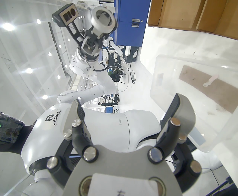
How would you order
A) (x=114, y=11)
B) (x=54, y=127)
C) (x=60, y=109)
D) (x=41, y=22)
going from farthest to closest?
(x=41, y=22) > (x=114, y=11) > (x=60, y=109) > (x=54, y=127)

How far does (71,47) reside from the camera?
595.9 centimetres

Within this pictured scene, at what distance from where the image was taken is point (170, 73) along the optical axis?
41.8cm

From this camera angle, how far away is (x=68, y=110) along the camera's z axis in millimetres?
390

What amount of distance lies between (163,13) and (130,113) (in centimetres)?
56.0

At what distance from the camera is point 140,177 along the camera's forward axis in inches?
1.89

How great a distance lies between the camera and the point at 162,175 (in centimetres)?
4.9

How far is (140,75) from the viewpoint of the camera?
2227mm

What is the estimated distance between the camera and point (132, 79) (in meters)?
2.59

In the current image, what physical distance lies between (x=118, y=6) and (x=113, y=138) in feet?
4.69

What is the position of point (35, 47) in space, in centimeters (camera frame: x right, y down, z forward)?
(-378.6, -200.1, 347.7)

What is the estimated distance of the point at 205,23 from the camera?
0.711ft

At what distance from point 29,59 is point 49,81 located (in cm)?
126.9

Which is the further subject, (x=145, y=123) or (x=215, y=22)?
(x=145, y=123)

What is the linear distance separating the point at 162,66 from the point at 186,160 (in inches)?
15.10

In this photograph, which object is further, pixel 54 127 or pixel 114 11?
pixel 114 11

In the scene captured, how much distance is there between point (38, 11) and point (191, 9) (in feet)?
20.07

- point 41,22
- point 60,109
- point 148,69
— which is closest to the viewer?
point 60,109

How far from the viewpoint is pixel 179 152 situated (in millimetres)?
74

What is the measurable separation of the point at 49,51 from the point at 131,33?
199.10 inches

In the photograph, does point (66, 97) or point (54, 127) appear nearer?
point (54, 127)

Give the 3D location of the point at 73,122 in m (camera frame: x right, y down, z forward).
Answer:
(-0.049, 0.028, 0.085)

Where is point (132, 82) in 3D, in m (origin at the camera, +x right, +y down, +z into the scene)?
(0.313, -0.334, 2.723)
